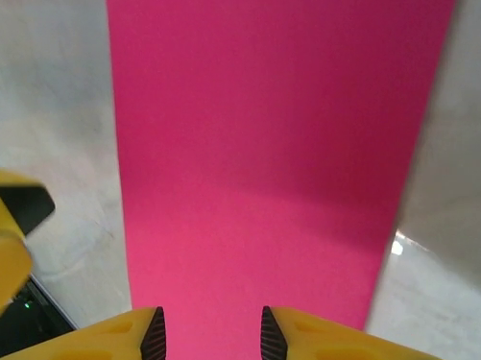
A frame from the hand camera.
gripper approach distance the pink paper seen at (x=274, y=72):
0.048 m.
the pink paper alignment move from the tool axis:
0.018 m right, then 0.053 m up.
